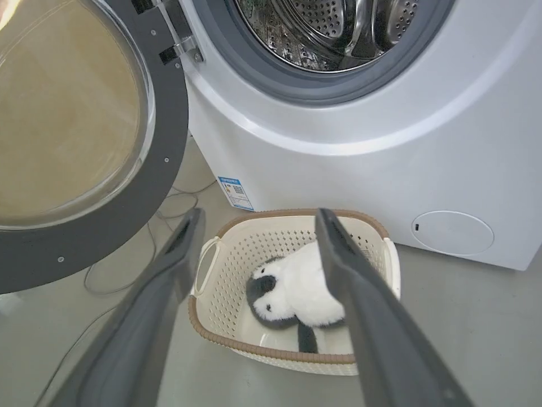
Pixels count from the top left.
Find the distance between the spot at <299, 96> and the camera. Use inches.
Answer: I'd say 17.0 inches.
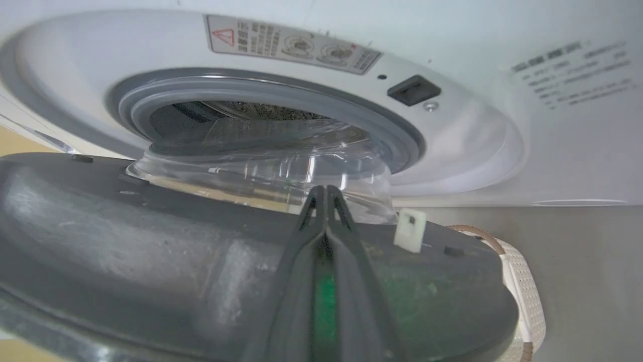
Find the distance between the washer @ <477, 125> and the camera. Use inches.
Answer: I'd say 6.9 inches.
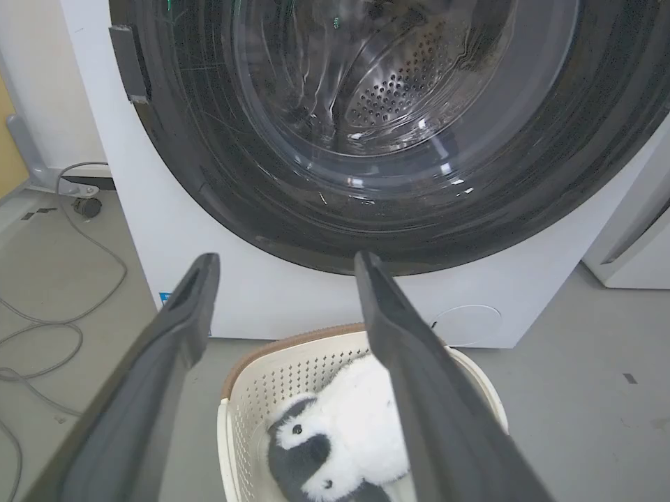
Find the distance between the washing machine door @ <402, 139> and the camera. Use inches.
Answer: I'd say 16.4 inches.
